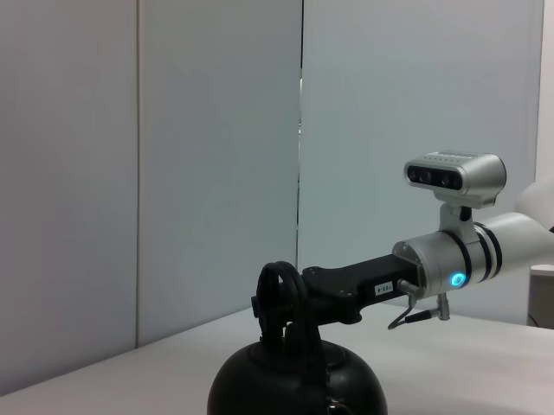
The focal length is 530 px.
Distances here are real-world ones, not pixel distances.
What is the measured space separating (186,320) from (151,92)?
314 millimetres

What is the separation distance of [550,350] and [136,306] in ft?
1.74

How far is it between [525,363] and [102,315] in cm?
50.1

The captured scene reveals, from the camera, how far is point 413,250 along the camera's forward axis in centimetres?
47.8

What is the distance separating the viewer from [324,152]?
959mm

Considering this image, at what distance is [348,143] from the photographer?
0.94 meters

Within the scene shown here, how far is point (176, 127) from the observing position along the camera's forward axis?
0.70m

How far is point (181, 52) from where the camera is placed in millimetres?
697

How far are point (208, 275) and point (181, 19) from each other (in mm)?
356

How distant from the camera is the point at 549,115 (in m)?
1.71

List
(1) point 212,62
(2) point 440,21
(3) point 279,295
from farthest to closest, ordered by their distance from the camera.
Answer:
1. (2) point 440,21
2. (1) point 212,62
3. (3) point 279,295

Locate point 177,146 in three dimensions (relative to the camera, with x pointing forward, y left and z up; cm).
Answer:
(70.0, 12.5, 8.4)

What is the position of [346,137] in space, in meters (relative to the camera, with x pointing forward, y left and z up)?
(0.936, -0.134, 0.129)

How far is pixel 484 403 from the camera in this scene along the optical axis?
0.52 m

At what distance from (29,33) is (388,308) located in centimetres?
66.3

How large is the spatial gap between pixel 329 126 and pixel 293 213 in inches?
6.78

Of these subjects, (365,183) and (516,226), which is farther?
(365,183)

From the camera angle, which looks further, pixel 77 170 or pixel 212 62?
pixel 212 62

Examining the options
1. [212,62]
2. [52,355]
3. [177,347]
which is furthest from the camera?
[212,62]

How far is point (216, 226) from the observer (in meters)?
0.78

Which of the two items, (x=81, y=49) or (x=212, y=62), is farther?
(x=212, y=62)

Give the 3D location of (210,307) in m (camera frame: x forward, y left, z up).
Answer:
(0.785, 0.090, -0.146)

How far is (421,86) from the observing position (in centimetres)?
86.5
